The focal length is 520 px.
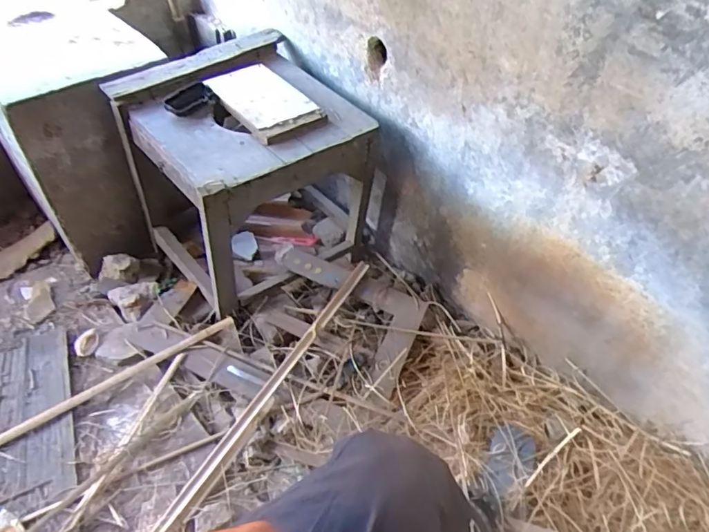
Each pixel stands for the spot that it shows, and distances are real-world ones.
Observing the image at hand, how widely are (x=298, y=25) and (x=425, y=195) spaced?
0.516 metres

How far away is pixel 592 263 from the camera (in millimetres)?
958

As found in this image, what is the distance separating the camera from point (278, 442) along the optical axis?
1.050 metres

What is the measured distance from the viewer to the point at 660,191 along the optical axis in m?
0.802

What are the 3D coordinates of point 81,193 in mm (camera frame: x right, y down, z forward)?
(-657, -174, 1247)

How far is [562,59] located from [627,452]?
0.733m

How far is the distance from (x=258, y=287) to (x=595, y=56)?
2.812 feet

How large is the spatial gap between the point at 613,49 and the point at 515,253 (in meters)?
0.445

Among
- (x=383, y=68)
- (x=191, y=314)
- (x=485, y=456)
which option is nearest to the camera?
(x=485, y=456)

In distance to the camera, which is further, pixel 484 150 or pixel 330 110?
pixel 330 110

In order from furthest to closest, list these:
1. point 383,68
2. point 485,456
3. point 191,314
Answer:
point 191,314, point 383,68, point 485,456

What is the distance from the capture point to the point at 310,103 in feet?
3.694

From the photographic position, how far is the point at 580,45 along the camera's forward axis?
783 mm

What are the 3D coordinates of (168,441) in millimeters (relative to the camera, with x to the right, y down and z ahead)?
(-371, 352, 1036)

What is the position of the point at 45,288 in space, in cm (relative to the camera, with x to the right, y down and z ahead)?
(-76.8, 5.6, 128.9)

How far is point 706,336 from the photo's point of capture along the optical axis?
0.867 meters

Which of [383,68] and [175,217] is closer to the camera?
[383,68]

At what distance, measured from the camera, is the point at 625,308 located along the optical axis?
37.56 inches

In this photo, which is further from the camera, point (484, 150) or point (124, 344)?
point (124, 344)

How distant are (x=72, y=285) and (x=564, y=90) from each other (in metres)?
1.187

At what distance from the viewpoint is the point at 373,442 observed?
493 mm

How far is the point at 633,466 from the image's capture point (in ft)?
3.167

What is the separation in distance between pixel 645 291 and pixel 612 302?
7.7 cm
